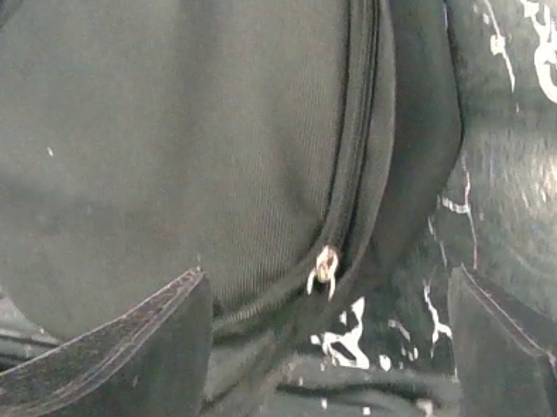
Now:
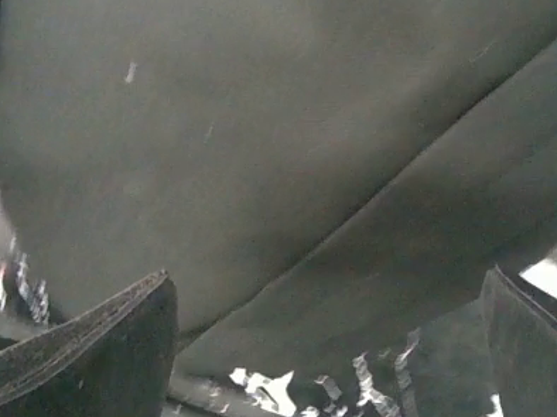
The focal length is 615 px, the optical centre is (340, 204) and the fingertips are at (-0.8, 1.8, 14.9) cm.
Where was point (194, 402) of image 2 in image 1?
[273, 381]
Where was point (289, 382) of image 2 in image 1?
[360, 335]
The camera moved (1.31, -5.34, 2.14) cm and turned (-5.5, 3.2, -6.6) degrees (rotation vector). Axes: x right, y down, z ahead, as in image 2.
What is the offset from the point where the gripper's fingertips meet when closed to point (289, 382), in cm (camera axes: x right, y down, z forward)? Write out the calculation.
In image 1: (360, 335)
Lens distortion: small
Corrected for the turn = (360, 335) rotated by (5.5, -3.2, 6.6) degrees = (314, 274)
Disparity in y = 274 - 382 = -108 px
Pixels from centre = 274 - 204 = 70 px
Depth = (focal length · move down - pixels from centre · move ahead) / disparity = (615 · (-5.34) - 70 · 2.14) / (-108) = (-3284.1 - 149.8) / (-108) = -3433.9 / (-108) = 31.8 cm
Right of the camera = (x - centre x) · depth / focal length = (289 - 340) · 31.8 / 615 = -2.6 cm
Down from the camera = (y - centre y) · depth / focal length = (382 - 204) · 31.8 / 615 = 9.2 cm
Offset = (right, down, depth) - fingertips = (-2.6, 9.2, 31.8) - (-0.8, 1.8, 14.9) = (-1.8, 7.4, 16.9) cm
Between the fingers? no
